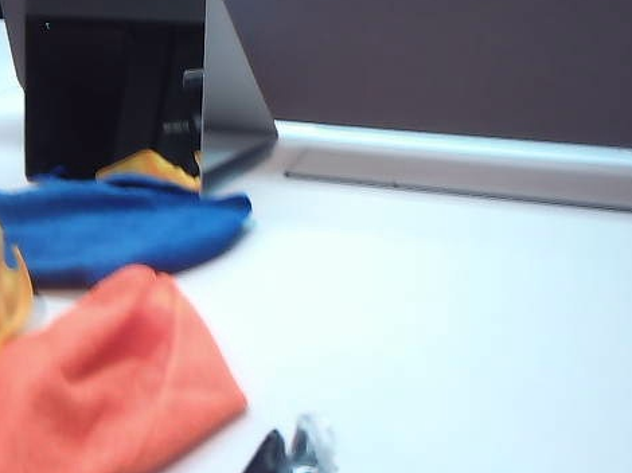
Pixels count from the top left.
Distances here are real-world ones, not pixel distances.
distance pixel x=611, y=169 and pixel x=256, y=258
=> About 42.1cm
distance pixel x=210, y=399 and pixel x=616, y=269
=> About 32.9cm
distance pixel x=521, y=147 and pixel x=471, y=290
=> About 34.8cm
